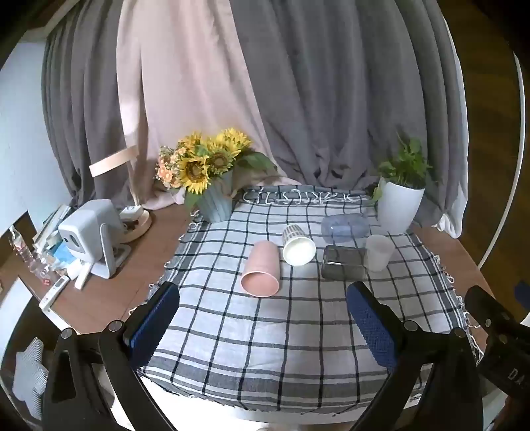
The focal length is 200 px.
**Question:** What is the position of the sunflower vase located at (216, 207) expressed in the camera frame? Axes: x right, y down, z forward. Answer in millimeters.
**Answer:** [-140, -52, 603]

